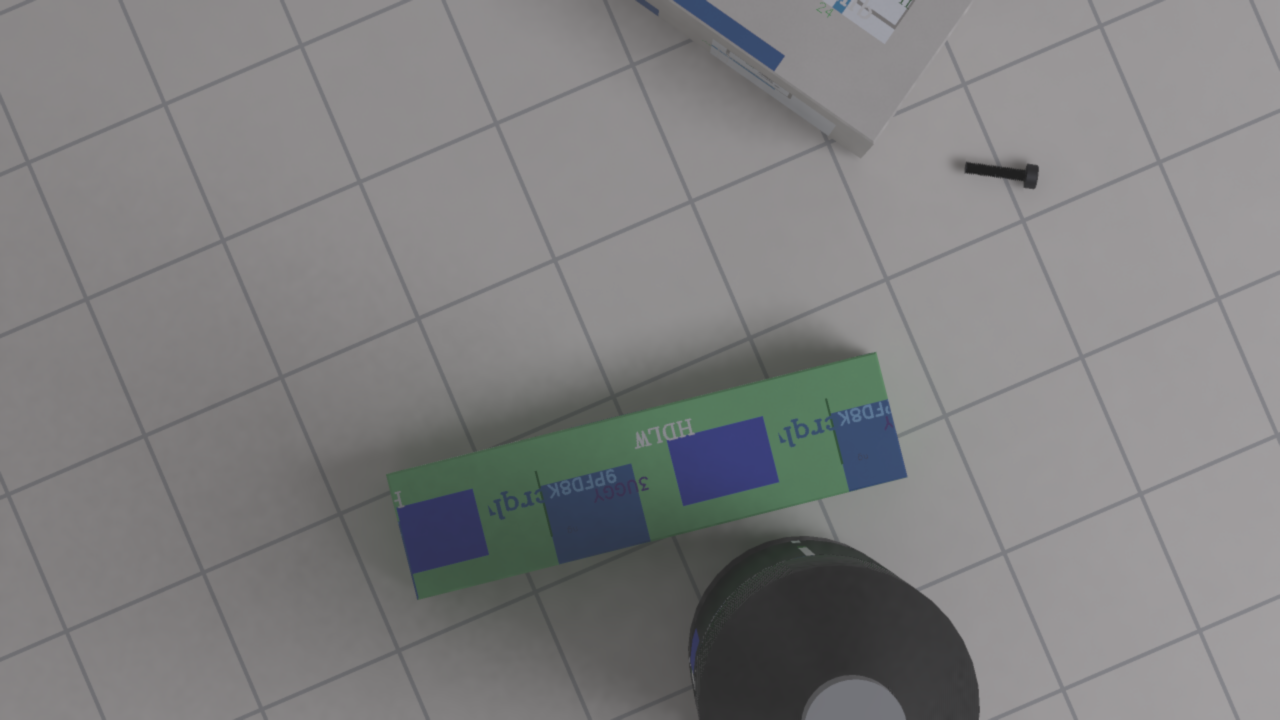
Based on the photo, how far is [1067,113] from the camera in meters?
1.276

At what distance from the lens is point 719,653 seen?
1036 millimetres

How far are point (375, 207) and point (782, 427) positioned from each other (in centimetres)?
18.0

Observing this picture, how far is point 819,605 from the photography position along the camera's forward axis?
40.24 inches

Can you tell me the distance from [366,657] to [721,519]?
15.0cm

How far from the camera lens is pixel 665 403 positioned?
50.19 inches

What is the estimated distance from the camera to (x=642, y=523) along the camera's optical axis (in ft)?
4.058

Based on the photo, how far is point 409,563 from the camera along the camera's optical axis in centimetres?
123.7

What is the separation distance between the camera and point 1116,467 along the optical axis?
4.182 feet

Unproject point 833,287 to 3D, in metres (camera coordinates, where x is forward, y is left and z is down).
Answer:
(1.275, -0.074, -0.028)

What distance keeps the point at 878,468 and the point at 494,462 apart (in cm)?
14.3

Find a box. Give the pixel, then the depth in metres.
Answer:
(646,475), 1.237 metres

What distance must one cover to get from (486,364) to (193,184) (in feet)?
0.432

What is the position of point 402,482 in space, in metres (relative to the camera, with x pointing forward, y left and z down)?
(1.237, 0.088, 0.046)

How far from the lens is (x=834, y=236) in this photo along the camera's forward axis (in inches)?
50.22
